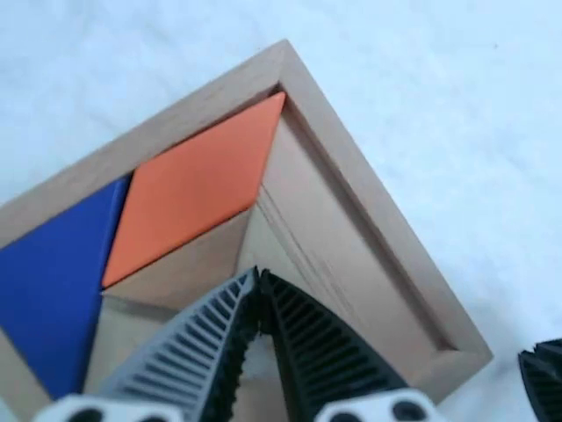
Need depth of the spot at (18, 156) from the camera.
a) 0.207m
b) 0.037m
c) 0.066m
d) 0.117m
d

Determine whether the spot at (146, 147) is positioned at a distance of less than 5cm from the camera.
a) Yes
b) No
b

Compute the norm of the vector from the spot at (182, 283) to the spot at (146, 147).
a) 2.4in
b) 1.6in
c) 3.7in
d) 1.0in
b

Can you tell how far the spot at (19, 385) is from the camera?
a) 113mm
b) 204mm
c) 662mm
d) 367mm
a

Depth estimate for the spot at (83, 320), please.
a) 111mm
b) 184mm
a

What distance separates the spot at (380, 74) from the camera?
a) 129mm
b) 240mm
a

